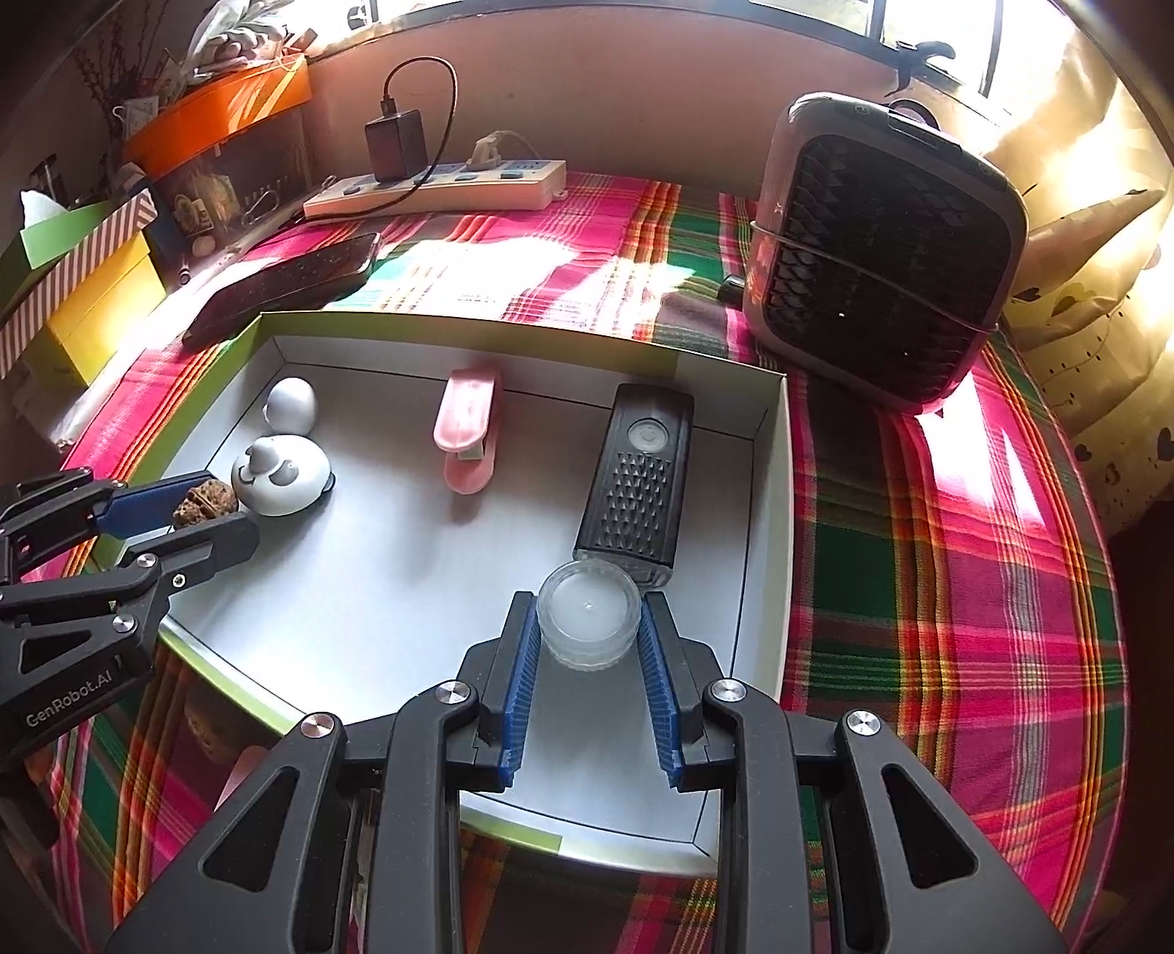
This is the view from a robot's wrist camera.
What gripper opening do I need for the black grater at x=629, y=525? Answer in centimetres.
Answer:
approx. 2.7 cm
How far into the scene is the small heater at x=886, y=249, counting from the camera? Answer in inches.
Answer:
approx. 5.0 in
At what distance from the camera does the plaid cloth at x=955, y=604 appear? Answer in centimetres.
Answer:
approx. 13.0 cm
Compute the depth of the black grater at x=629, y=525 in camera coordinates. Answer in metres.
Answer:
approx. 0.124 m
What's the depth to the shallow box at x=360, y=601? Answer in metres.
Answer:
approx. 0.132 m
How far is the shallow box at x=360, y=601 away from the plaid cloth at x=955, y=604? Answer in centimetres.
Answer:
approx. 22.0 cm
